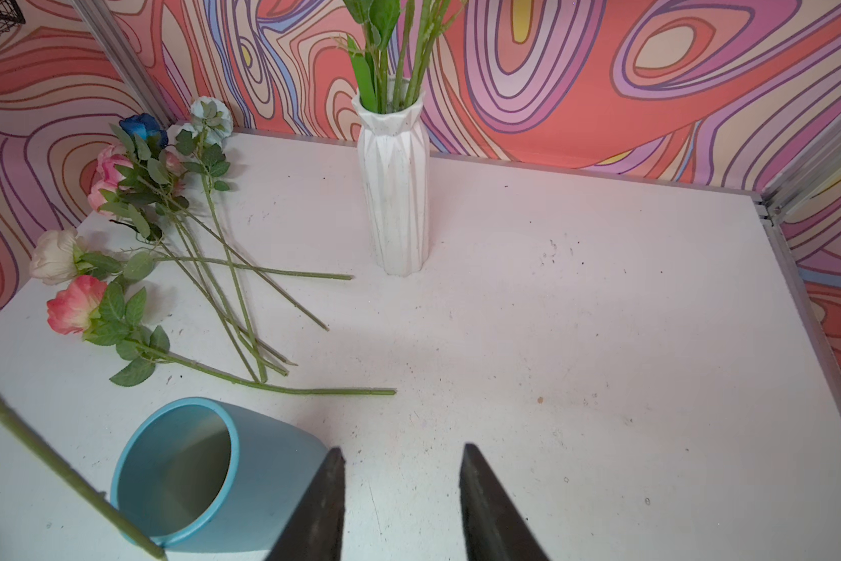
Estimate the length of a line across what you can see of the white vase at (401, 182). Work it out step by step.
Physical size: about 7.4 cm
Endpoints: (363, 187), (426, 180)
Apparent size = sqrt((426 - 363)^2 + (187 - 180)^2) = 63 px
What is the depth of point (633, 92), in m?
0.516
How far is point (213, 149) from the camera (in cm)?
63.1
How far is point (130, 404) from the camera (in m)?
0.434
